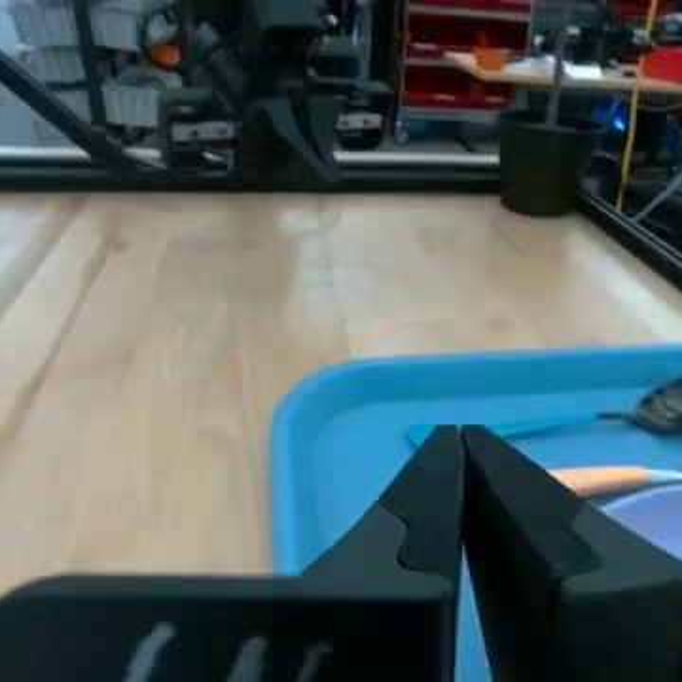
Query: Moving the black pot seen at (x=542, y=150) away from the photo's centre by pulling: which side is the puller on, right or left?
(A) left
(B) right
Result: B
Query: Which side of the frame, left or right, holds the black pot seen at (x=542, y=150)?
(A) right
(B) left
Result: A
